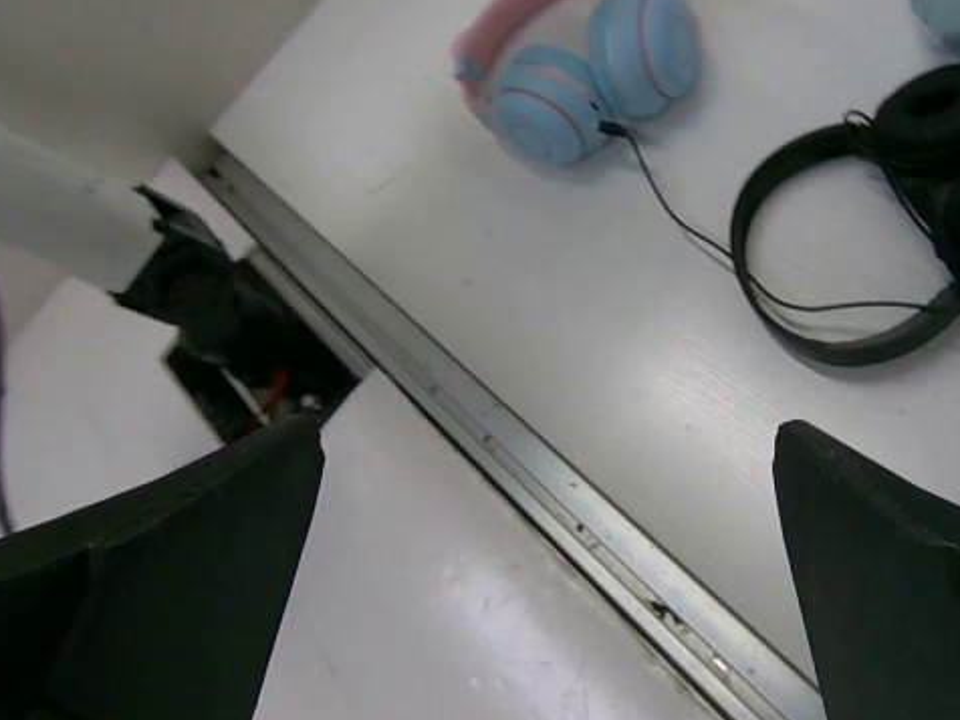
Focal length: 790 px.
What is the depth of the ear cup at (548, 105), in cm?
51.5
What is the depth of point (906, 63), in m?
0.49
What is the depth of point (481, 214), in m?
0.59
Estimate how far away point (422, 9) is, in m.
0.72
